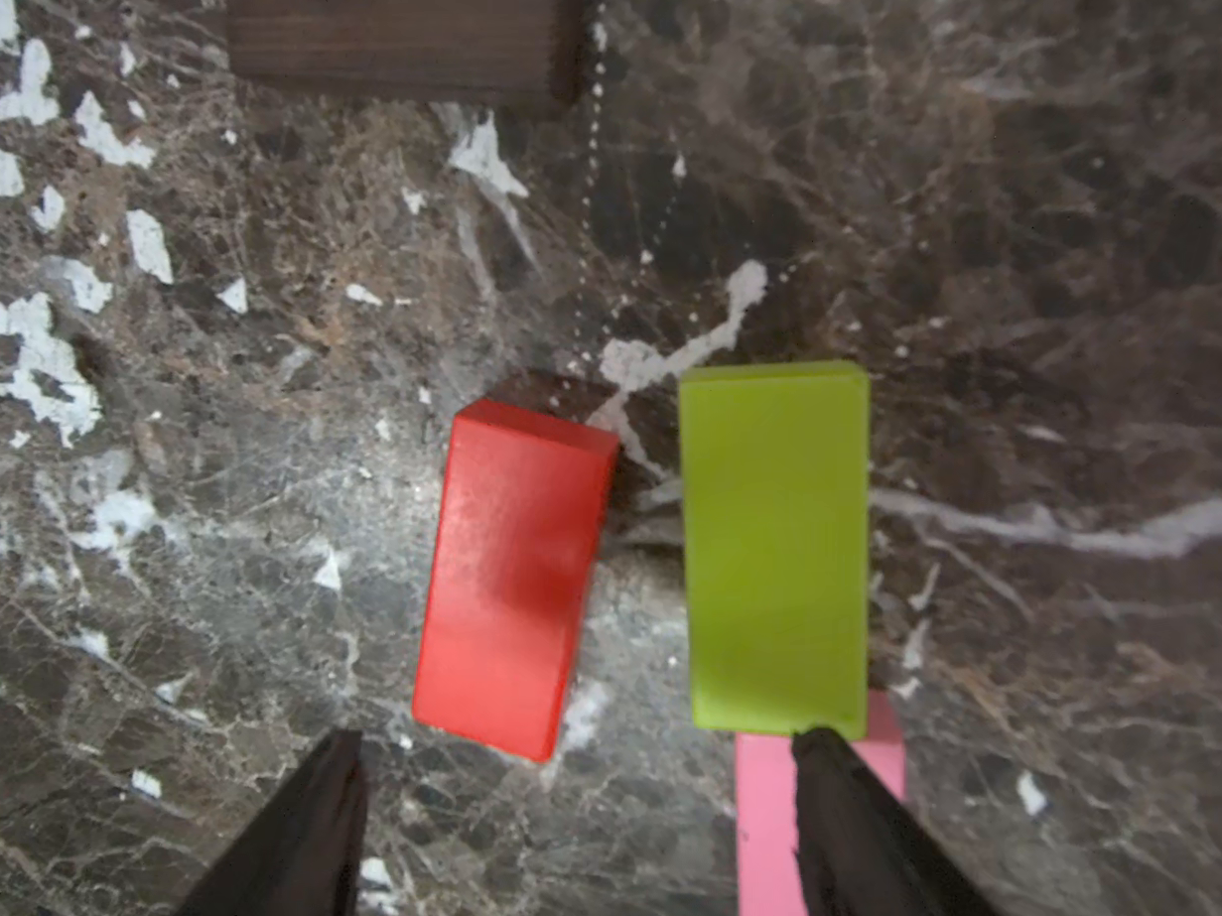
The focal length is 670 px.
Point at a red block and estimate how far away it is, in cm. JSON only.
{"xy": [511, 577], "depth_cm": 12.2}
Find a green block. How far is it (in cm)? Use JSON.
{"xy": [775, 545], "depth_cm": 11.2}
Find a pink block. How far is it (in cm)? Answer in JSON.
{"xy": [765, 855], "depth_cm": 12.5}
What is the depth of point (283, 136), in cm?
13.2
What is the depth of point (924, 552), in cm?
12.3
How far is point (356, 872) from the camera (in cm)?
9.3
